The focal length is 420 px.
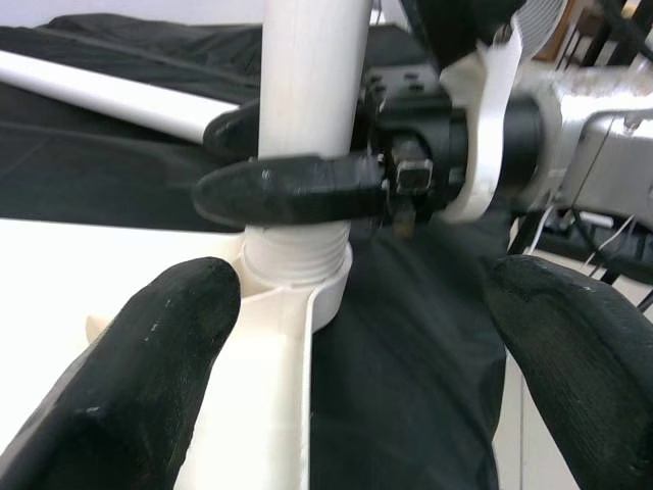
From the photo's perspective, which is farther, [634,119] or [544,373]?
[634,119]

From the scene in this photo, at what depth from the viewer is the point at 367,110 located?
16.1 centimetres

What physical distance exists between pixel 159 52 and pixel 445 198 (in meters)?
0.429

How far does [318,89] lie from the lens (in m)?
0.149

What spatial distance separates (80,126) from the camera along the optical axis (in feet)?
1.037

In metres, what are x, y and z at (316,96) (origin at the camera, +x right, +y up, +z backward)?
(-0.005, 0.054, -0.150)

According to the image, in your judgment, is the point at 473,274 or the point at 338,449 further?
the point at 473,274

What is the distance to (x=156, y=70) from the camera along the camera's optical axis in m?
0.421

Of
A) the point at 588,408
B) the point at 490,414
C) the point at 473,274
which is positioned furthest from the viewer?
the point at 473,274

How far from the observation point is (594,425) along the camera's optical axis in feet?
0.216

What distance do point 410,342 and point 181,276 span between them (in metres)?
0.151

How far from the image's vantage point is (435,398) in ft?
0.614

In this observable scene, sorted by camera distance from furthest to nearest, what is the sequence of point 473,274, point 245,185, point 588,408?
point 473,274
point 245,185
point 588,408

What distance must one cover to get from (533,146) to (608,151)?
2.9 cm

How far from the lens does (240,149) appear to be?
0.190 metres

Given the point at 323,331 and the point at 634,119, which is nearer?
the point at 634,119

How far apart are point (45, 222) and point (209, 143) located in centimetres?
11.3

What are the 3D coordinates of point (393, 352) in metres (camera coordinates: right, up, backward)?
(0.031, -0.053, -0.203)

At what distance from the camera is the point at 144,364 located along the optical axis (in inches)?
2.37

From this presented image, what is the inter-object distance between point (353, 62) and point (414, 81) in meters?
0.026

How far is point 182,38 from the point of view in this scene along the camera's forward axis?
0.492 metres

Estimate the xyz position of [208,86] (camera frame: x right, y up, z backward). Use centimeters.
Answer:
(-12.1, 15.7, -41.0)
